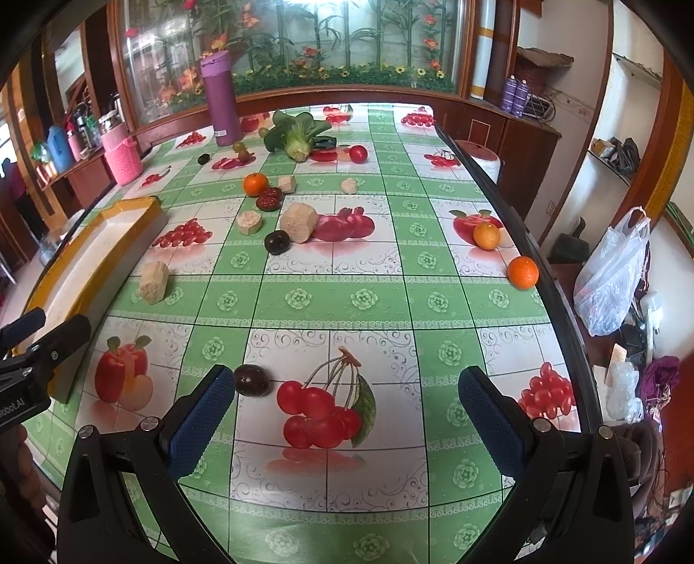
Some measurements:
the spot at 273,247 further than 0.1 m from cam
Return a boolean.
True
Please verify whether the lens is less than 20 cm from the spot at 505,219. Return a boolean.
False
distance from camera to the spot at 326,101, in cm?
The estimated depth of the spot at 326,101 from the camera is 103 cm.
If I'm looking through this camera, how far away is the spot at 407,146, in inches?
From the lens, the spot at 407,146 is about 18 in away.
